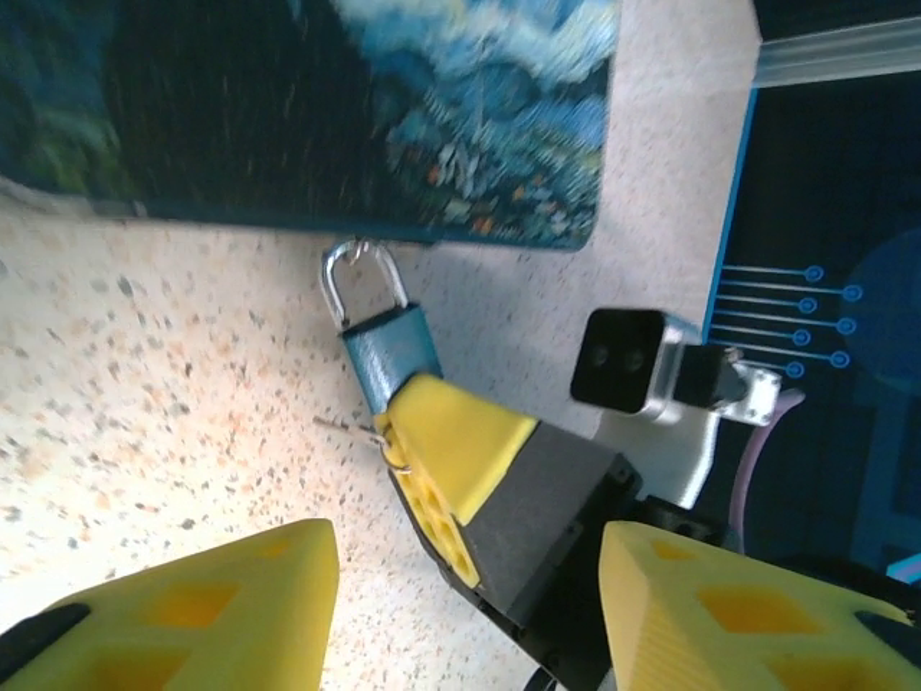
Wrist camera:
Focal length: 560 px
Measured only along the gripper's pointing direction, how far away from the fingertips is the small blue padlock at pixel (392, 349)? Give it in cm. Around 6.7 centimetres.
